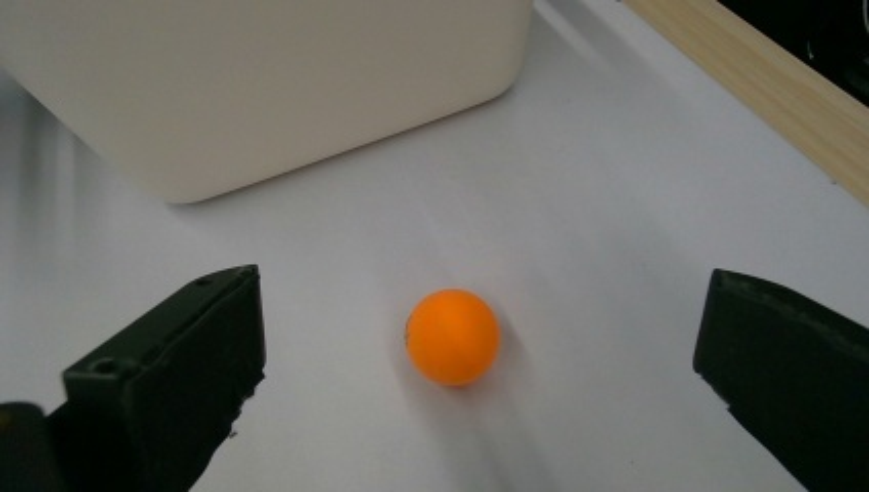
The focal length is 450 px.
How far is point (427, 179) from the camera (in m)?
0.260
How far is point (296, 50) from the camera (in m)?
0.198
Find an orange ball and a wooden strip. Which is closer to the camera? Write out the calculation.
Orange ball: at (451, 333), depth ≈ 17.5 cm
Wooden strip: at (806, 107), depth ≈ 28.5 cm
Compare the depths: 17.5 < 28.5
Answer: orange ball
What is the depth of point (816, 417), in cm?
6.8
